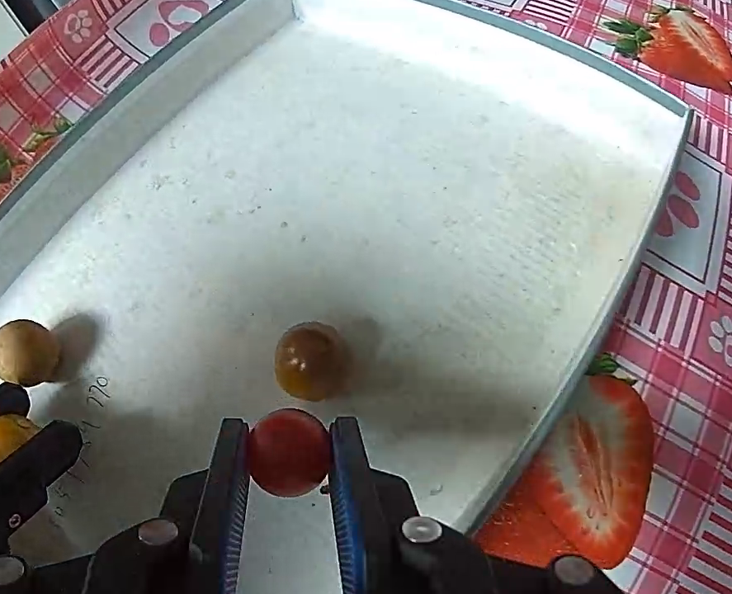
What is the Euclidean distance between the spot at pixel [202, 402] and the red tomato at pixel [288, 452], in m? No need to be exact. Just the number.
0.06
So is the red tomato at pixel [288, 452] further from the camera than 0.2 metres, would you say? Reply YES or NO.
NO
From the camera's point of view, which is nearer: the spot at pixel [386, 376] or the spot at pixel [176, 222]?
spot at pixel [386, 376]
